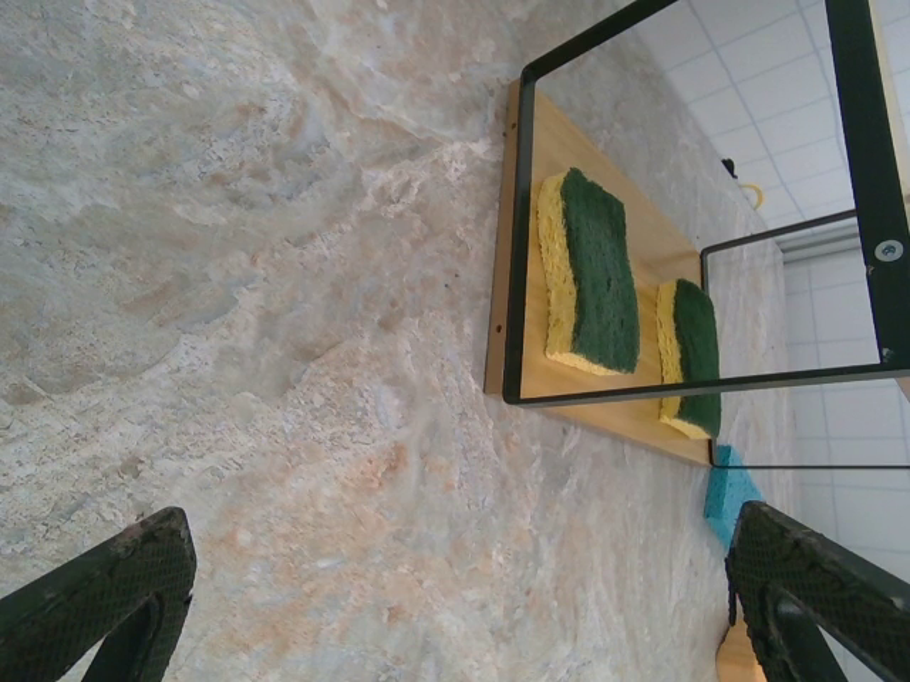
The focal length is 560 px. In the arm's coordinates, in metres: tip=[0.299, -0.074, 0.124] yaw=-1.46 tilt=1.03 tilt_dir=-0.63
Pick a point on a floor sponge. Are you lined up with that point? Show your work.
Floor sponge: at (592, 327)
Spot straight below the gripper: (179, 503)
Error right in the picture ≈ 0.198 m
Error up in the picture ≈ 0.085 m
Picture right, in the arm's axes = (cos(yaw), sin(yaw)) = (cos(-1.46), sin(-1.46)) = (0.111, -0.994)
Picture up, in the arm's axes = (-sin(yaw), cos(yaw)) = (0.994, 0.111)
Move = error right × picture right + error up × picture up = 0.198 × (0.111, -0.994) + 0.085 × (0.994, 0.111) = (0.106, -0.187) m
New position = tip + move = (0.299, -0.074) + (0.106, -0.187) = (0.405, -0.261) m
Length of the move = √(0.106² + (-0.187)²) = 0.215 m
Lined up (within 0.02 m)? 0.215 ≥ 0.02, so no
